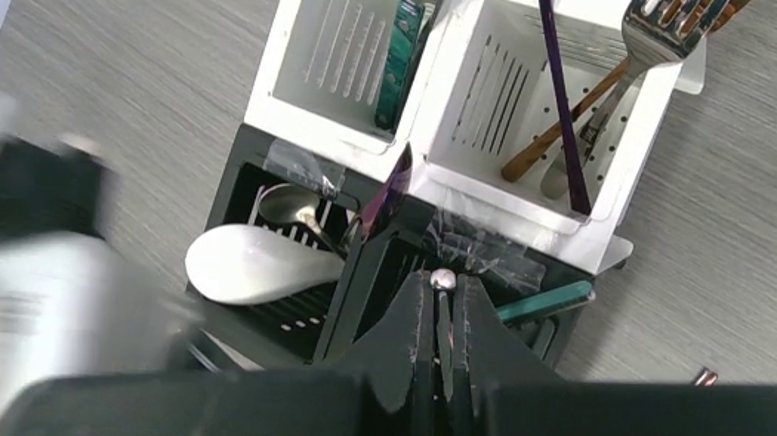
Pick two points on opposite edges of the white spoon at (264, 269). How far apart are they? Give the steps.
Real span ≈ 3.6 cm
Edges: (264, 229), (264, 302)
Span in pixels = 302 - 229 = 73 px
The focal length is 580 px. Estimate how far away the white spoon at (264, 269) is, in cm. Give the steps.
Depth = focal length · real span / span in pixels = 580 · 3.6 / 73 = 28.6 cm
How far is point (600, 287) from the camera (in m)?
0.35
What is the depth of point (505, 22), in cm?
26.2
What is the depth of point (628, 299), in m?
0.34
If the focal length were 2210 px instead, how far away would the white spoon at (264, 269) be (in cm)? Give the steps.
Depth = focal length · real span / span in pixels = 2210 · 3.6 / 73 = 109.0 cm
